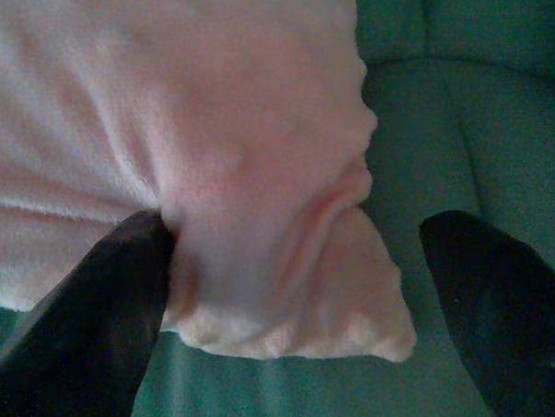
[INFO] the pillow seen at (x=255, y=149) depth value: 89 mm.
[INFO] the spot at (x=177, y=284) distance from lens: 87 mm.
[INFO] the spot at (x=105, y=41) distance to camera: 86 mm.
